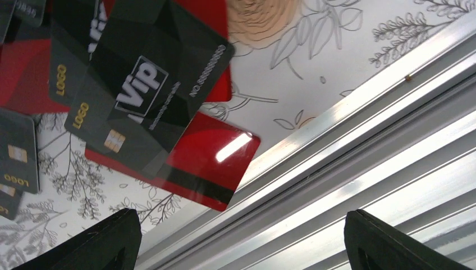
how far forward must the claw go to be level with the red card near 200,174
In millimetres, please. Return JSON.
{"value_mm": 41}

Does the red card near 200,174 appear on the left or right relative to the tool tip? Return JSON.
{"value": "left"}

